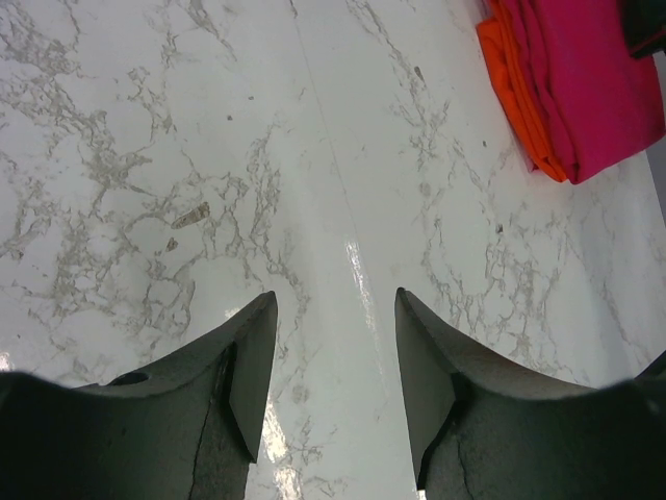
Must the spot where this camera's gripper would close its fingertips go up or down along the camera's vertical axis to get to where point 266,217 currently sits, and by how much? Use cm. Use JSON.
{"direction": "up", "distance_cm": 4.2}

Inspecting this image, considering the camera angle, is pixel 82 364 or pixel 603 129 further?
pixel 603 129

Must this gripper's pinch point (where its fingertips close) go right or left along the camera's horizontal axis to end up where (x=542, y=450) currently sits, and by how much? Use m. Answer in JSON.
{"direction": "right", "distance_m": 0.027}

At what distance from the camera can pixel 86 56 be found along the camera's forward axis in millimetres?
230

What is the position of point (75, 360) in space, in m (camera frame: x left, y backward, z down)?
(0.138, -0.211, 0.057)

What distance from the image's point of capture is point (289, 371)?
270mm

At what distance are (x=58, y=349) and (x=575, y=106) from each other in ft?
1.482

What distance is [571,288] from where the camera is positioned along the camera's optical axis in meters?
0.443

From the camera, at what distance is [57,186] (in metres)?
0.216

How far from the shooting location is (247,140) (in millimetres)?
273

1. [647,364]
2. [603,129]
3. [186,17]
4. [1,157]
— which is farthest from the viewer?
[647,364]

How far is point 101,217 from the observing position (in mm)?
225

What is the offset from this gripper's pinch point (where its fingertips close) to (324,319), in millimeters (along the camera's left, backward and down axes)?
(9, -138, 29)

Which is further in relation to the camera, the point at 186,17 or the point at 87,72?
the point at 186,17

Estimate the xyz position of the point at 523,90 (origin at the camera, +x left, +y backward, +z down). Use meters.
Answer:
(-0.181, -0.395, -0.158)

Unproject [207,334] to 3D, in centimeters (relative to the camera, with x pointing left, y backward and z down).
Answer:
(3.3, -10.2, 2.1)

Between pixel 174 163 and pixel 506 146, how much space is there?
1.054 ft

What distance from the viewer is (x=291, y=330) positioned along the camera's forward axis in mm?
274

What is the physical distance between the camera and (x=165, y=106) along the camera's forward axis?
0.818 ft

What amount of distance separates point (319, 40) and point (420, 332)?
0.279 m

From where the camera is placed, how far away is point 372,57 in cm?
33.7

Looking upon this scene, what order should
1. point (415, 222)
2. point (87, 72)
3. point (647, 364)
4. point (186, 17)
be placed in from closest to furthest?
point (87, 72), point (186, 17), point (415, 222), point (647, 364)

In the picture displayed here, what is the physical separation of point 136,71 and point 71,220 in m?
0.098

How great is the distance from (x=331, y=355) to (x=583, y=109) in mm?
337

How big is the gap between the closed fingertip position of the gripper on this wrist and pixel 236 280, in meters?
0.127

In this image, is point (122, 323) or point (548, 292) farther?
point (548, 292)

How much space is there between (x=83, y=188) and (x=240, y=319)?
6.47 inches
